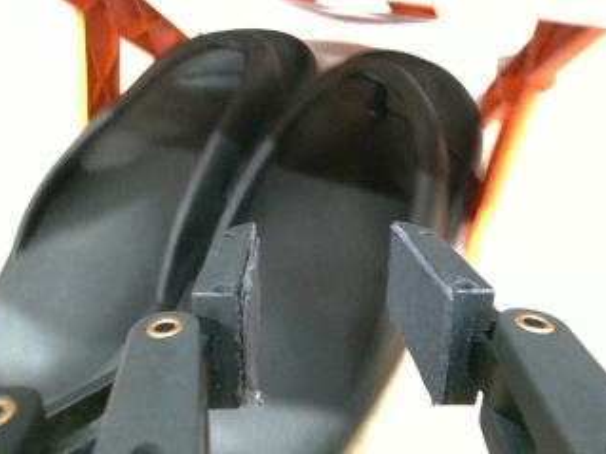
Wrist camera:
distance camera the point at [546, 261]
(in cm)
Roughly 23.1 cm.
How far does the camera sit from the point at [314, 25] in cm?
Its depth is about 35.6 cm.
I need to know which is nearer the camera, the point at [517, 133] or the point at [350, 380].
The point at [350, 380] is nearer the lens.
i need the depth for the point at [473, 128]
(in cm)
Around 22.5 cm.
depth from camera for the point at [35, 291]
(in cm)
Roughly 18.2 cm from the viewpoint.
